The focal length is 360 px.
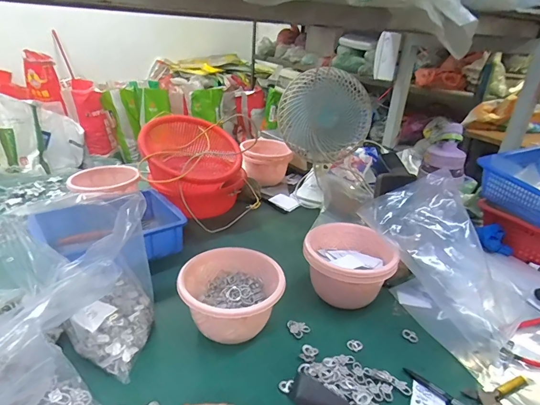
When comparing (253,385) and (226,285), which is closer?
(253,385)

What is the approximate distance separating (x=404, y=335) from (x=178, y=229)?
437 mm

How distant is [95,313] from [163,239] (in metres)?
0.202

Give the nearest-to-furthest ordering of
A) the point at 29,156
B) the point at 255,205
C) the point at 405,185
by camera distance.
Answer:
1. the point at 405,185
2. the point at 255,205
3. the point at 29,156

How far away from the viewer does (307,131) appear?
864 millimetres

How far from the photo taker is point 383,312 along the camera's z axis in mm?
614

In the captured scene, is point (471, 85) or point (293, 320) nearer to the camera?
point (293, 320)

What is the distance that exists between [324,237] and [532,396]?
367 mm

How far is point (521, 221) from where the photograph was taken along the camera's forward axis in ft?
2.469

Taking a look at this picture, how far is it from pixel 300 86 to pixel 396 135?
41.4 centimetres

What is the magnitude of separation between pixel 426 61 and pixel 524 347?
2.184 m

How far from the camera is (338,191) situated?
900mm

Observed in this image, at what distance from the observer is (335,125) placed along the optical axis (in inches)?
33.73

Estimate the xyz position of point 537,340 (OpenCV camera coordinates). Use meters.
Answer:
(0.417, 0.216, 0.565)

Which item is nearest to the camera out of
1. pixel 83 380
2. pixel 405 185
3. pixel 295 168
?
pixel 83 380

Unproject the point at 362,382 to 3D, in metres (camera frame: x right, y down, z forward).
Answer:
(0.121, 0.235, 0.474)

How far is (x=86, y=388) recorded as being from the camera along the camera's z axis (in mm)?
426

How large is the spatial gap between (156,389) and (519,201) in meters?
0.742

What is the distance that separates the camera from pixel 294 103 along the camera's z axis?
853mm

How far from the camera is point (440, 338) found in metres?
0.560

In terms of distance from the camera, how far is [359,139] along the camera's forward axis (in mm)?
903

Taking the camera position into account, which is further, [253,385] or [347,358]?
[347,358]

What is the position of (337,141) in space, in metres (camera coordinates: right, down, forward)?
(0.165, -0.149, 0.889)
